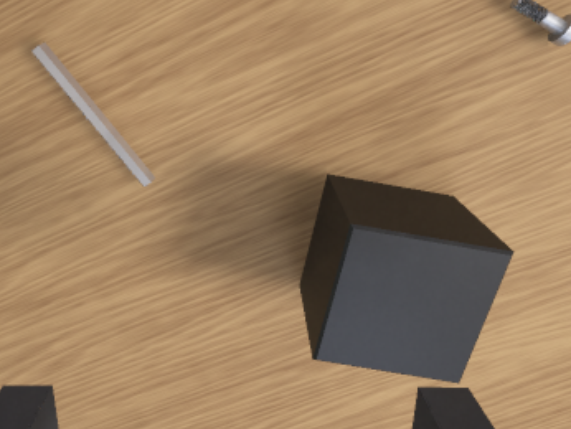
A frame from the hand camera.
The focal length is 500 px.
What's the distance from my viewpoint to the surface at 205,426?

0.280 meters

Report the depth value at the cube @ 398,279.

0.184 meters

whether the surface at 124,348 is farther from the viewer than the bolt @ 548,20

yes

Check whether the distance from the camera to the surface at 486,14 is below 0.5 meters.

yes

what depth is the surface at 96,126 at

0.206 meters

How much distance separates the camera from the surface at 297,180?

0.229 meters

